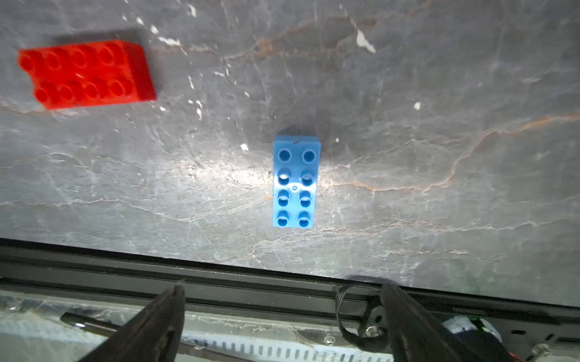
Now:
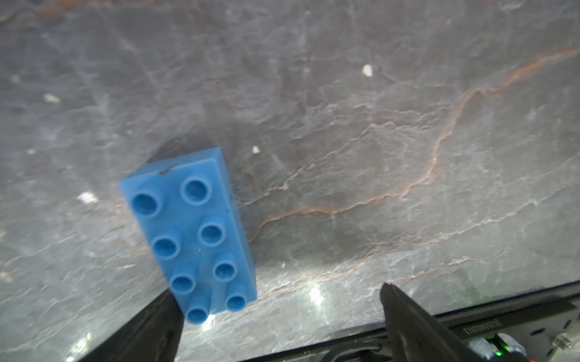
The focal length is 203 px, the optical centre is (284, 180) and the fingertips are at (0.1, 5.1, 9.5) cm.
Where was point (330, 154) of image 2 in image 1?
[381, 152]
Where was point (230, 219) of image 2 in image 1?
[317, 177]
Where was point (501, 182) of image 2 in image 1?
[505, 201]
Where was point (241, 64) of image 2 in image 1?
[342, 91]
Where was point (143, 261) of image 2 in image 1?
[258, 189]
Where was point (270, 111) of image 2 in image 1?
[351, 119]
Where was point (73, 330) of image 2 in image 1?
[210, 218]
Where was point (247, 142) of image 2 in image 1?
[333, 134]
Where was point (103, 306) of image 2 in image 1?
[229, 209]
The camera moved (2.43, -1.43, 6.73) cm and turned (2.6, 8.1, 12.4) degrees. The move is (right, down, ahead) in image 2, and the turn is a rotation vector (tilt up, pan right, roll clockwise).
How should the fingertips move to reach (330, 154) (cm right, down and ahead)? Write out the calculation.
Match in image 1: (381, 152)
Lens distortion: small
With the camera's turn undone = (381, 152) rotated by (-2.6, -8.1, -12.4) degrees = (341, 147)
Shift in x = 341 - 330 = 11 px
Pixels from centre = 341 - 284 = 57 px
Depth = (focal length * move right - pixels from centre * move ahead) / shift = (203 * 2.43 - 57 * 6.73) / 11 = (493.29 - 383.61) / 11 = 109.68 / 11 = 10.0 cm
Right of the camera = (x - centre x) * depth / focal length = (330 - 284) * 10.0 / 203 = 2.3 cm
Down from the camera = (y - centre y) * depth / focal length = (154 - 180) * 10.0 / 203 = -1.3 cm
Offset = (right, down, depth) - fingertips = (2.3, -1.3, 10.0) - (0.1, 5.1, 9.5) = (2.2, -6.4, 0.5) cm
Between the fingers? no
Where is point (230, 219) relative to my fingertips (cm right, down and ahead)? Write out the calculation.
Match in image 1: (317, 177)
Lens distortion: small
With the camera's turn undone = (317, 177) rotated by (-2.6, -8.1, -12.4) degrees = (288, 182)
Shift in x = 288 - 230 = 58 px
Pixels from centre = 288 - 284 = 4 px
Depth = (focal length * move right - pixels from centre * move ahead) / shift = (203 * 2.43 - 4 * 6.73) / 58 = (493.29 - 26.92) / 58 = 466.37 / 58 = 8.0 cm
Right of the camera = (x - centre x) * depth / focal length = (230 - 284) * 8.0 / 203 = -2.1 cm
Down from the camera = (y - centre y) * depth / focal length = (219 - 180) * 8.0 / 203 = 1.5 cm
Offset = (right, down, depth) - fingertips = (-2.1, 1.5, 8.0) - (0.1, 5.1, 9.5) = (-2.2, -3.6, -1.5) cm
Between the fingers? no
